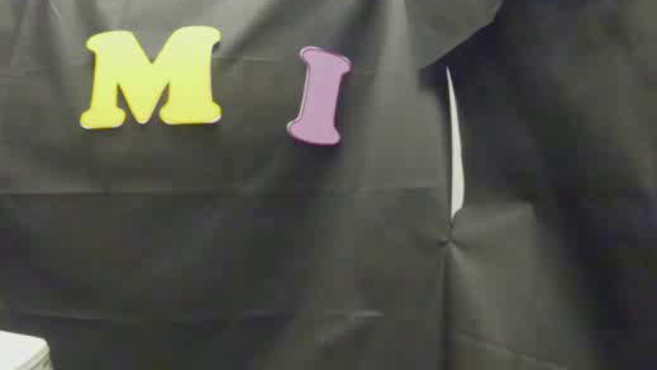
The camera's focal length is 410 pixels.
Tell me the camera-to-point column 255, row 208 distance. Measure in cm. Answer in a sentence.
Point column 255, row 208 has a depth from the camera of 108.2 cm.
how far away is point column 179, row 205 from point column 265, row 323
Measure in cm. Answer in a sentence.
Point column 265, row 323 and point column 179, row 205 sit about 44.9 cm from each other.
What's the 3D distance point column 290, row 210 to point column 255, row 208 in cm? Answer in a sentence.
The estimated distance from point column 255, row 208 to point column 290, row 210 is 9.7 cm.
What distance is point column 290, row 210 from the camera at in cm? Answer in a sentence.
Looking through the camera, point column 290, row 210 is about 110.5 cm away.
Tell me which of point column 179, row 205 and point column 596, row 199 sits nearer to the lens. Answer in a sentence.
Between point column 179, row 205 and point column 596, row 199, the one that comes first in depth is point column 596, row 199.
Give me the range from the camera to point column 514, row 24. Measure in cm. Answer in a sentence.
The range from the camera to point column 514, row 24 is 75.2 cm.
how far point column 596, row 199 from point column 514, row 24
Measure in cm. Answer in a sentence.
A string stretched from point column 596, row 199 to point column 514, row 24 would measure 44.5 cm.
